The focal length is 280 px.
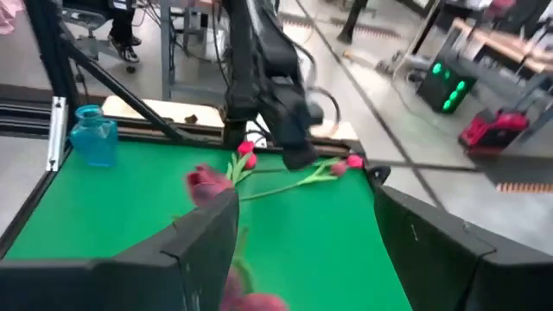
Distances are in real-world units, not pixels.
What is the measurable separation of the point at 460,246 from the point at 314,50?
162.68 inches

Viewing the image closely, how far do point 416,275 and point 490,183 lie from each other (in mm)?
2958

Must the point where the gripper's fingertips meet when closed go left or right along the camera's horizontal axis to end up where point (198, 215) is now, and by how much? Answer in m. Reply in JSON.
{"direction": "left", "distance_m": 0.032}

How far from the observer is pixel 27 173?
55.4cm

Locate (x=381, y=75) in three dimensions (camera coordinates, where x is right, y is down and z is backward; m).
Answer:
(1.421, -1.034, -3.753)

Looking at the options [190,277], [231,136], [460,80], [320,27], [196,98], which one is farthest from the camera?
[320,27]

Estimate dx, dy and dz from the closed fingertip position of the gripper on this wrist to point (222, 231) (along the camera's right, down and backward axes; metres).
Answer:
(-0.027, 0.006, 0.021)

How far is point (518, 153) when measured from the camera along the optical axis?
2921 millimetres

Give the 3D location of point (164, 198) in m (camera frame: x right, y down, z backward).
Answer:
(-0.229, 0.094, -0.579)

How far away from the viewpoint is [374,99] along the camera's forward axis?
316.7 centimetres

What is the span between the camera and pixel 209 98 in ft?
7.192

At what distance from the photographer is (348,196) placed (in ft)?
2.300

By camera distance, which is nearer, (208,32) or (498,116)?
(498,116)

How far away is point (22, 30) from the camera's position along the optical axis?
2640mm

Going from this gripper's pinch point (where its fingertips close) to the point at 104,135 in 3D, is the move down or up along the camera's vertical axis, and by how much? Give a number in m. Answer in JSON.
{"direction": "up", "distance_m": 0.053}

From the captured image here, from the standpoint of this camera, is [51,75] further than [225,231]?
Yes

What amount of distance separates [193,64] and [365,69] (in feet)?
7.678

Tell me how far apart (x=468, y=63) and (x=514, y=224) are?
1982mm

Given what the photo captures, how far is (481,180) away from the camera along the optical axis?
2.408 m

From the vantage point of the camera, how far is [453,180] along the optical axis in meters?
2.333

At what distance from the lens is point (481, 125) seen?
263.7cm

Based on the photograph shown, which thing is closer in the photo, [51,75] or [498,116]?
[51,75]

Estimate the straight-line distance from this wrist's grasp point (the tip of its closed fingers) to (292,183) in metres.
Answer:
0.587

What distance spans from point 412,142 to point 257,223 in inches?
96.69

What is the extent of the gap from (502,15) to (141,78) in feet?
13.051

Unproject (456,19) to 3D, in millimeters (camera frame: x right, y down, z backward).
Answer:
(2198, -1615, -3372)

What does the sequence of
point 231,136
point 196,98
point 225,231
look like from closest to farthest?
1. point 225,231
2. point 231,136
3. point 196,98
